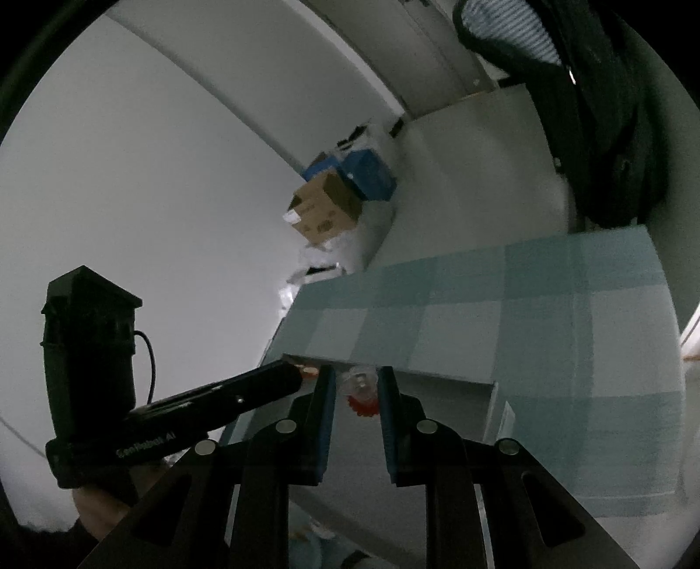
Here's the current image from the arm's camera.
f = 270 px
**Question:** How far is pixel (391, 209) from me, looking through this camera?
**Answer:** Roughly 115.1 cm

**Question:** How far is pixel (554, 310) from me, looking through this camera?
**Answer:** Roughly 15.4 cm

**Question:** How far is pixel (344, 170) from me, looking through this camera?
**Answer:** Roughly 111.3 cm

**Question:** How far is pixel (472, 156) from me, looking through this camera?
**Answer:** Roughly 108.4 cm

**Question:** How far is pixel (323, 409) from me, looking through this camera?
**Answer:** Roughly 7.8 cm

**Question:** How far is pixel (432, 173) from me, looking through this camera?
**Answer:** Roughly 120.3 cm

